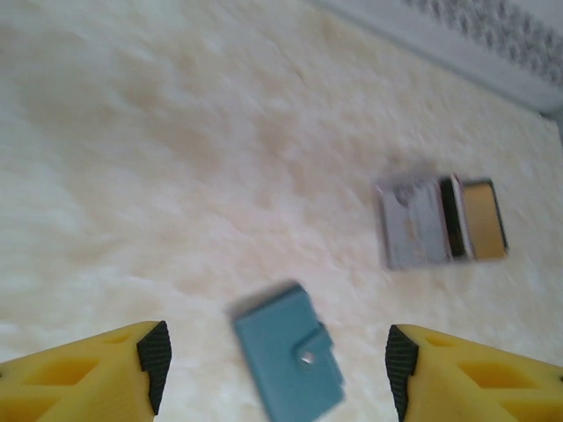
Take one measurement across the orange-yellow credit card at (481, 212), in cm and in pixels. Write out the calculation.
Real size ≈ 8.9 cm
Endpoints: (475, 182), (492, 259)
Size in the image = √((492 − 475)² + (259 − 182)²) = 79 px
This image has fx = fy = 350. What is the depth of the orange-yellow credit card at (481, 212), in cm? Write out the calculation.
Depth = focal length × real size ÷ size in the image = 350 × 8.9 ÷ 79 = 39.4 cm
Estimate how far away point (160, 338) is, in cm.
8.8
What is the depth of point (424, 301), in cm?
40.2
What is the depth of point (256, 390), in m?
0.291
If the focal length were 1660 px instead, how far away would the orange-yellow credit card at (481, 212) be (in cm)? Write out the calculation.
Depth = focal length × real size ÷ size in the image = 1660 × 8.9 ÷ 79 = 187.0 cm
